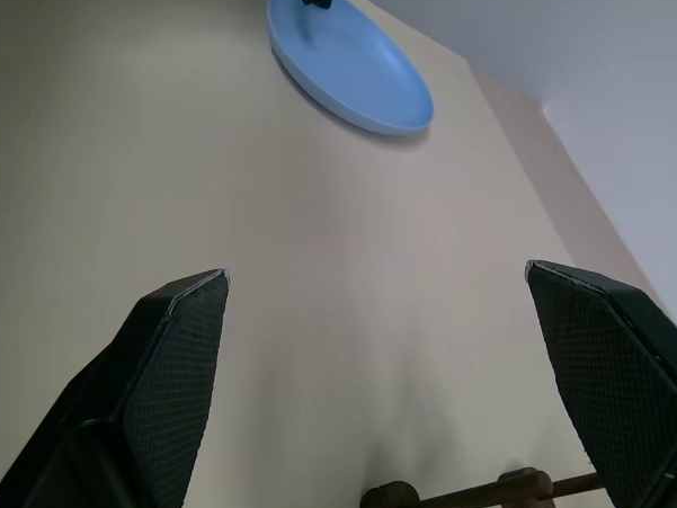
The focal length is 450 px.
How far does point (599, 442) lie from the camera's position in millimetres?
75

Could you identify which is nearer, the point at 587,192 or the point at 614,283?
the point at 614,283

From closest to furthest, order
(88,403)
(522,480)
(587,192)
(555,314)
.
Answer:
(88,403) < (555,314) < (522,480) < (587,192)

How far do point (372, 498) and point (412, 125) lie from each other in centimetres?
33.4

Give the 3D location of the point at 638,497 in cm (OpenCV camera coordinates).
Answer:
(4.4, 3.6, 6.5)

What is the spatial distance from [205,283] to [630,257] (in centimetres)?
69.0

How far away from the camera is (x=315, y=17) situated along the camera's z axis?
0.458 meters

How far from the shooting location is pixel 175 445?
71 millimetres

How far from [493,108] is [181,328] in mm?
679

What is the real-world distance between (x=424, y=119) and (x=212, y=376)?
1.323ft

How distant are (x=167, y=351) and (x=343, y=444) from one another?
180mm

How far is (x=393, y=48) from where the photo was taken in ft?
1.621

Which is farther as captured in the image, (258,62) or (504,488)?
(258,62)

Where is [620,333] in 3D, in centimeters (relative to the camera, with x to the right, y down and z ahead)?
(4.3, 1.2, 6.8)

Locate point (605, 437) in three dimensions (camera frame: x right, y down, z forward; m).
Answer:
(0.044, 0.030, 0.073)

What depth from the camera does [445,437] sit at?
0.261 metres

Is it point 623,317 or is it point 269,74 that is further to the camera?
point 269,74

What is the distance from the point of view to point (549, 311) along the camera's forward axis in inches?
3.58

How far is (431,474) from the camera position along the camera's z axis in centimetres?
24.3

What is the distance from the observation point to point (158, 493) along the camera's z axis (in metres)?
0.065

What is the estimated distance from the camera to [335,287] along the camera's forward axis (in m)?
0.281

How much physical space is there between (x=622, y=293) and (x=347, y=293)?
21.7cm

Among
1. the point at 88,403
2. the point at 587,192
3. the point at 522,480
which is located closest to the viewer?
the point at 88,403
